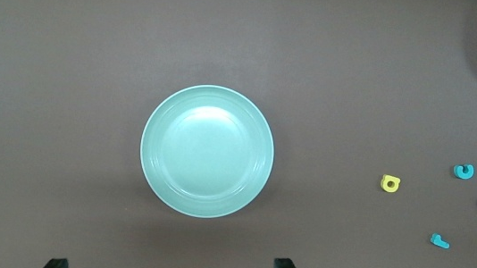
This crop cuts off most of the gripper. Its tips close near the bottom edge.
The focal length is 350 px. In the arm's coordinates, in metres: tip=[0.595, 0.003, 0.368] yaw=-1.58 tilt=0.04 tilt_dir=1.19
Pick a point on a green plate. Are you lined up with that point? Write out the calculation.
Green plate: at (207, 149)
Going straight down, the gripper lands at: (196, 157)
Gap right in the image ≈ 0.018 m
Gap up in the image ≈ 0.012 m
Image right, in the arm's axes = (cos(yaw), sin(yaw)) = (cos(-1.58), sin(-1.58)) = (-0.009, -1.000)
Image up, in the arm's axes = (-sin(yaw), cos(yaw)) = (1.000, -0.009)
Move = gap right · image right + gap up · image up = 0.018 · (-0.009, -1.000) + 0.012 · (1.000, -0.009) = (0.012, -0.018) m
Goal = tip + move = (0.595, 0.003) + (0.012, -0.018) = (0.607, -0.015) m
Length of the move = √(0.012² + (-0.018)²) = 0.022 m
Lined up (within 0.02 m)? 0.022 ≥ 0.02, so no
